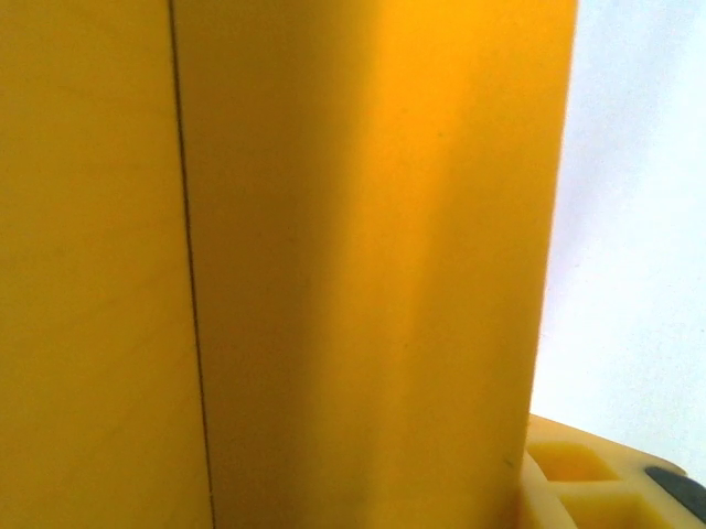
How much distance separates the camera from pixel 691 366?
20.0 cm

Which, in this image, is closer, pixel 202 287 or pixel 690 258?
pixel 202 287

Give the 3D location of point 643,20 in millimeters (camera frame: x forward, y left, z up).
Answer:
(310, -212, 176)

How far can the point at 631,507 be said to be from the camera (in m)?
0.056

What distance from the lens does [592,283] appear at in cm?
25.9

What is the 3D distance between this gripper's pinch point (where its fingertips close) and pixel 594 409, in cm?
19.1

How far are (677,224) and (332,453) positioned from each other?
0.837 ft

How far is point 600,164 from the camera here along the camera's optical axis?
0.951ft

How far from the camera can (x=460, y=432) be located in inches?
2.21

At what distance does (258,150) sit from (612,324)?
250 mm

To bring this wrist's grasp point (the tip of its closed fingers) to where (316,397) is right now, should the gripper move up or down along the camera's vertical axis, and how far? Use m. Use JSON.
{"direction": "up", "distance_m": 0.018}

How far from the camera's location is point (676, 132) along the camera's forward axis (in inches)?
9.97

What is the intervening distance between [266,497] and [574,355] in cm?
24.1

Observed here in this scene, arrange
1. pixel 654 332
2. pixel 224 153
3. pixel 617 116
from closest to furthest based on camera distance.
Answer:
pixel 224 153 → pixel 654 332 → pixel 617 116

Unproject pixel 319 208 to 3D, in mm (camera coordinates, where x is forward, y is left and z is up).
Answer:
(50, 4, 6)

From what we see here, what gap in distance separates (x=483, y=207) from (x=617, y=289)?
238 mm

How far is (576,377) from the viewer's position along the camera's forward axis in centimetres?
24.4

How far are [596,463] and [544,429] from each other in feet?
0.036

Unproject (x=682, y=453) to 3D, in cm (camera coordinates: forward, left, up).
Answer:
(18.9, -14.7, -8.4)

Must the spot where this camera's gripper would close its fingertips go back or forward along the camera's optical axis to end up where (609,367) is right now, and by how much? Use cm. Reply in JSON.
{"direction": "forward", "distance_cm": 13.8}

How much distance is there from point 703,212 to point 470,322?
243 mm

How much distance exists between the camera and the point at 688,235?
0.225 meters

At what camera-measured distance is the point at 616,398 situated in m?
0.221

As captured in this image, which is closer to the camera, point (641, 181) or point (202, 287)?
point (202, 287)

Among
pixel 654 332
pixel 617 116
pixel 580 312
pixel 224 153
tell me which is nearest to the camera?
pixel 224 153

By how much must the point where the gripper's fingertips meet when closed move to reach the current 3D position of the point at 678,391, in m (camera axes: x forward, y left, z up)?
(0.107, -0.152, -0.025)

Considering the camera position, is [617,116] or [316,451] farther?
[617,116]
